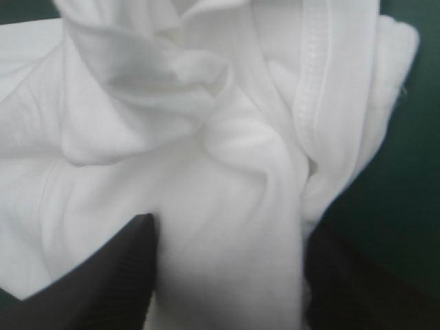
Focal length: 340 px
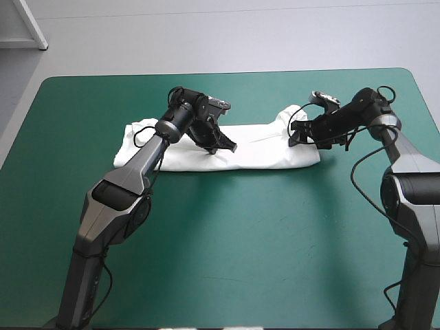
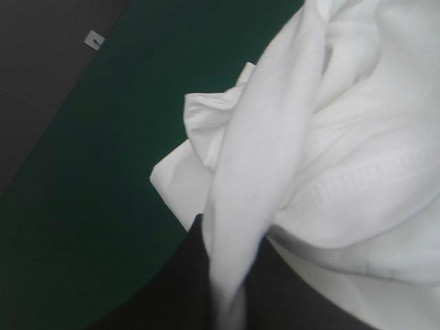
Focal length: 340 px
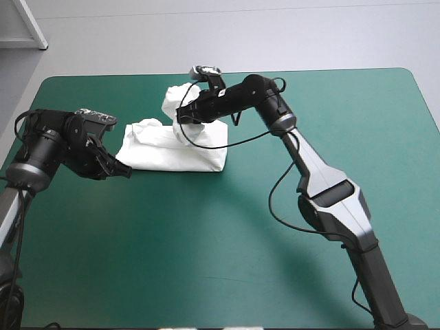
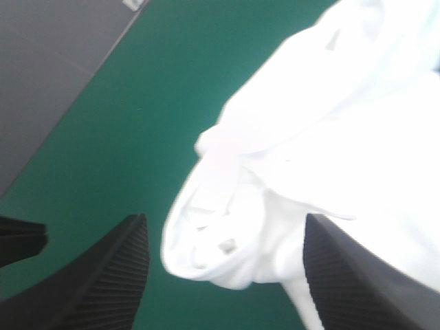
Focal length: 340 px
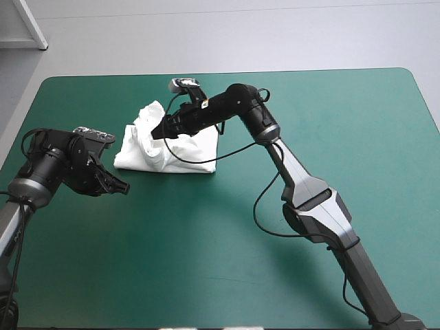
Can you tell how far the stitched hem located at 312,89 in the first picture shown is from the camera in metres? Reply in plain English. The depth of the stitched hem located at 312,89 in the first picture shown is 0.110 metres.
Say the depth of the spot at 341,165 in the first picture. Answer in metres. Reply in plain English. The camera's distance to the spot at 341,165 in the first picture comes out to 0.108 metres.
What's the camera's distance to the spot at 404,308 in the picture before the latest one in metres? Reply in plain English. The depth of the spot at 404,308 in the picture before the latest one is 0.065 metres.
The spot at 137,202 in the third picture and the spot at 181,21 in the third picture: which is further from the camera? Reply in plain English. Checking the spot at 137,202 in the third picture against the spot at 181,21 in the third picture, the farther from the camera turns out to be the spot at 181,21 in the third picture.
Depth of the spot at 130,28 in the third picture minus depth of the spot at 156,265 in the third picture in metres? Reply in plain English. Measured from the camera, the spot at 130,28 in the third picture sits behind the spot at 156,265 in the third picture by 0.192 metres.
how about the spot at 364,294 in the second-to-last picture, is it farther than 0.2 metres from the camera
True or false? false
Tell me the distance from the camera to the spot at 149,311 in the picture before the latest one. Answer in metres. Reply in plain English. Seen from the camera, the spot at 149,311 in the picture before the latest one lies at a depth of 0.315 metres.
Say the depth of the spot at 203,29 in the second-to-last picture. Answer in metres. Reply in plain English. Along the camera's viewing axis, the spot at 203,29 in the second-to-last picture is 0.411 metres out.
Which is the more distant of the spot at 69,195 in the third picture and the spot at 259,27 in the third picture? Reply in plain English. When the spot at 69,195 in the third picture and the spot at 259,27 in the third picture are compared by camera distance, the farther is the spot at 69,195 in the third picture.
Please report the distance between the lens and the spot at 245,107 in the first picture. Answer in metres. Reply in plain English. As far as I can tell, the spot at 245,107 in the first picture is 0.125 metres from the camera.
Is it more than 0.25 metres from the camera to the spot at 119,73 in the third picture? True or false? true
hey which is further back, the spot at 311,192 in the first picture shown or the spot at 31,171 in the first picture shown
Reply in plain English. Of the spot at 311,192 in the first picture shown and the spot at 31,171 in the first picture shown, the more remote from the camera is the spot at 31,171 in the first picture shown.
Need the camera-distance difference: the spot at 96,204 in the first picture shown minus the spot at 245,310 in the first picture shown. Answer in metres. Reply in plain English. Taking the spot at 245,310 in the first picture shown as the reference, the spot at 96,204 in the first picture shown is farther away by 0.031 metres.
